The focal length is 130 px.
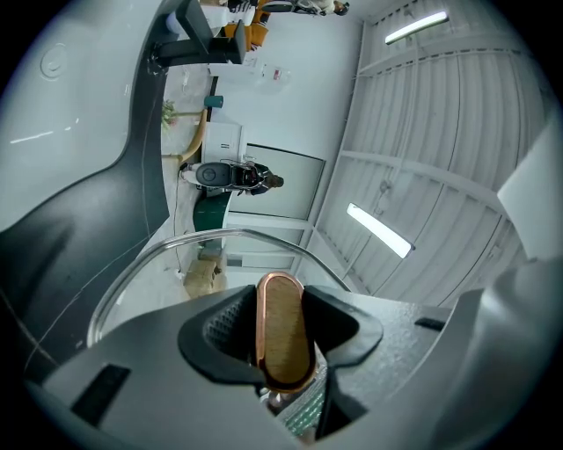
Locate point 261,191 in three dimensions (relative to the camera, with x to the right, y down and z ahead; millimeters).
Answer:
(-263, -470, 1929)

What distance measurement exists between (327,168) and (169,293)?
12.345 ft

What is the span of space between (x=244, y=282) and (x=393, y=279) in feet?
13.340

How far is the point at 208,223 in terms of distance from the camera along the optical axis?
7.515 feet

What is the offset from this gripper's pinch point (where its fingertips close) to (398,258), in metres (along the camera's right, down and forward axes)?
(1.593, 0.437, 1.292)

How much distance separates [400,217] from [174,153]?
3062 millimetres

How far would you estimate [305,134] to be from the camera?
2.411 metres

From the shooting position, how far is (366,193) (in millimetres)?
2066

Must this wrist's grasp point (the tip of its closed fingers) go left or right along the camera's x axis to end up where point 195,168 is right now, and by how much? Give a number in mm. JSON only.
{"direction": "left", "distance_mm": 1203}

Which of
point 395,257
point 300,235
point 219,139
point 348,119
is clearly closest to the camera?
point 395,257

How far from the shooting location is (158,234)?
3.896 feet

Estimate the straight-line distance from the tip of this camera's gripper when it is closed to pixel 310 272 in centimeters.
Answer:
394.4

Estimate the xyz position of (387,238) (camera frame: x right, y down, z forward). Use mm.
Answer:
(1279, 190, 1308)

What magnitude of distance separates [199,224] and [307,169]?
2557mm

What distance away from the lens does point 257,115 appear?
206.6 centimetres

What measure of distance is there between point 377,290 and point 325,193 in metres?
2.388

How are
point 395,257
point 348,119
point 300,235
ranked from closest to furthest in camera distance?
point 395,257 → point 348,119 → point 300,235

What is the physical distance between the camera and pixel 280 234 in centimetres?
360.1

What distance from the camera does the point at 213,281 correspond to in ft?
7.145

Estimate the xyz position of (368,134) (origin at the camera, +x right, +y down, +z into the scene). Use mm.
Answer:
(1661, -1664, 1930)

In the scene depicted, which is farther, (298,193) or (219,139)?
(298,193)

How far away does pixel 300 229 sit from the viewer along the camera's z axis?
3.629 meters

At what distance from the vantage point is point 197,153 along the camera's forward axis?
192.2 centimetres

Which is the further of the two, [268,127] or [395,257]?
[268,127]

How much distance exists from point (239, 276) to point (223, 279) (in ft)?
5.413

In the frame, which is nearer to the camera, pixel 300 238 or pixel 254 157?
pixel 254 157

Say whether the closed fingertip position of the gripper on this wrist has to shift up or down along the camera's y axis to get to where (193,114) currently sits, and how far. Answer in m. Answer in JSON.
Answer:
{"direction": "up", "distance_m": 0.694}
